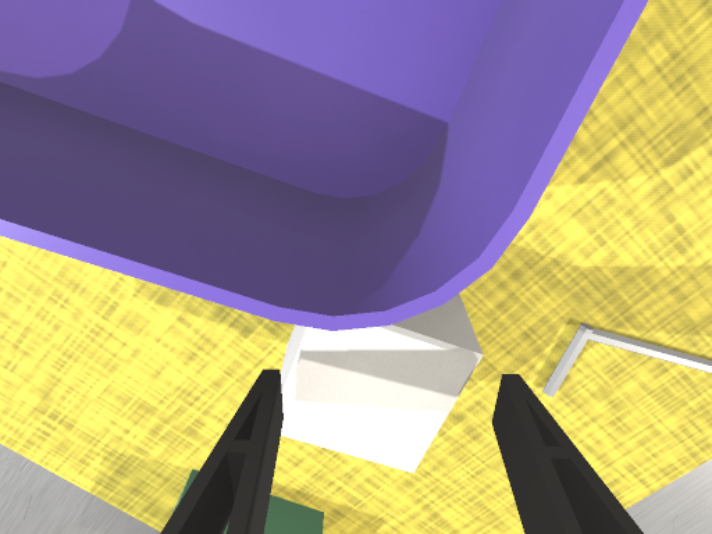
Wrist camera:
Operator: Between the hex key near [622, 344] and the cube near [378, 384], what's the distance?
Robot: 0.100m
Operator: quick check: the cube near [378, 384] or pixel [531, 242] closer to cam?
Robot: The cube near [378, 384]
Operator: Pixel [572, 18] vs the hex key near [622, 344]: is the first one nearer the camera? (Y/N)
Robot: Y
